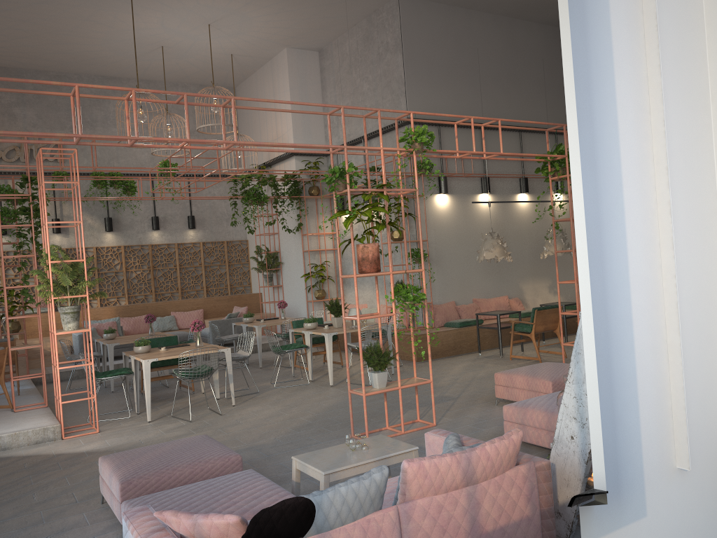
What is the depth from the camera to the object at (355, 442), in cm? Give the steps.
Edges: (345, 443), (366, 443)
Real size across the view ~ 16.3 cm
Size in the image = 366 - 345 = 21 px
Focal length ~ 620 px
Distance from the camera = focal length * real size / size in the image = 620 * 16.3 / 21 = 481.2 cm
